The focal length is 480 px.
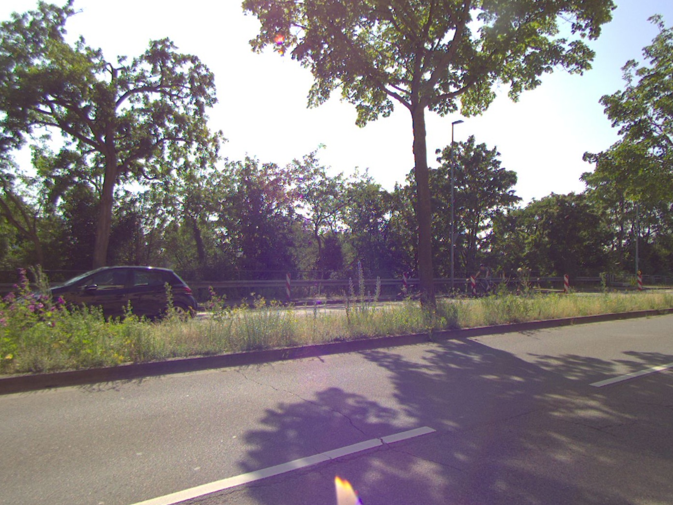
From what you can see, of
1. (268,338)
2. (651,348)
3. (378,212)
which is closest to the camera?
(268,338)

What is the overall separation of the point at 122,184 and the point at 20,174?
476cm

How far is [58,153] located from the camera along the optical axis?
18.3 meters

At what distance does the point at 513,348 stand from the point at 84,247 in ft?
60.6

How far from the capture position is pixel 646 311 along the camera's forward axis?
14684 millimetres

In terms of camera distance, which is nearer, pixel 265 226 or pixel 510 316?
pixel 510 316

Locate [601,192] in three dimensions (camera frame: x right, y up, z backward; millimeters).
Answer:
(31640, 6922, -59314)

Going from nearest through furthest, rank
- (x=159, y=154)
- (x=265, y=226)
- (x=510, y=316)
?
(x=510, y=316), (x=159, y=154), (x=265, y=226)

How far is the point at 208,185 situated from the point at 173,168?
197 cm

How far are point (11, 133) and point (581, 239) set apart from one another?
139 ft

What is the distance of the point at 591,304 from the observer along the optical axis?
13.8m

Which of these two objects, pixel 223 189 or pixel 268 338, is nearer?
pixel 268 338

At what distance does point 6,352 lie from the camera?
220 inches

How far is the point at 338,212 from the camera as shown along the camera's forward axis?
88.8 feet

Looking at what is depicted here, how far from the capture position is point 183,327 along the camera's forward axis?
816cm

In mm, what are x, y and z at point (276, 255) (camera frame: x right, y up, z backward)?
(-2964, -130, -23706)

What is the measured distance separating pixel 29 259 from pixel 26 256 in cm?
52

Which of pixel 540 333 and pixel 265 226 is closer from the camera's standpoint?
pixel 540 333

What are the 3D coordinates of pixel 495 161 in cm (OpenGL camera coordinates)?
(1172, 649, -3637)

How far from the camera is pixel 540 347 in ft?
28.0

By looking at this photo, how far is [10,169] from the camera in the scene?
57.4 ft

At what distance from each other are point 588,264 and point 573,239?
220 inches

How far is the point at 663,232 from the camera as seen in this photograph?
5577 cm
